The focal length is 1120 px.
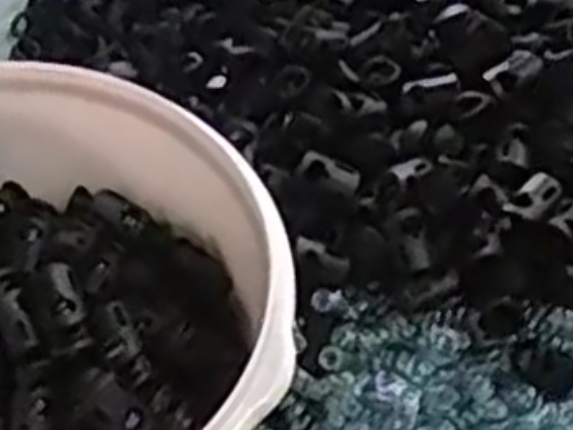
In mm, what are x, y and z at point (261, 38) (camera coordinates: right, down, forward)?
(-9, -62, 396)

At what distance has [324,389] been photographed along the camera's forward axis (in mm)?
336

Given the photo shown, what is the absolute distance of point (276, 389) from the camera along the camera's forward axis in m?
0.284

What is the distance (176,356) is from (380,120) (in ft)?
0.336

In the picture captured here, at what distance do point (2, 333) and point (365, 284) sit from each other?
11.2cm

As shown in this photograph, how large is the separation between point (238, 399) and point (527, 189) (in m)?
0.118

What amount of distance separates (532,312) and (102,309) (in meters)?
0.128

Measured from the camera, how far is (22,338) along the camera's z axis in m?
0.313

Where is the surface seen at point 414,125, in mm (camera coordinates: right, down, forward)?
(41, -29, 365)

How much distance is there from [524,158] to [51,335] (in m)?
0.155

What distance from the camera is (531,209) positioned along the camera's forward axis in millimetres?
337

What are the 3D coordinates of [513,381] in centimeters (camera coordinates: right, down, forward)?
(6.7, 4.9, 33.3)

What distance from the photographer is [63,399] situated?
310 mm

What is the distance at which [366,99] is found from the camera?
0.367 m

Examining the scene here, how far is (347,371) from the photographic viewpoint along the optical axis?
0.337 meters

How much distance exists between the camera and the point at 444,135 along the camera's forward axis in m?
0.364

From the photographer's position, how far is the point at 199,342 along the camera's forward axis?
336 millimetres
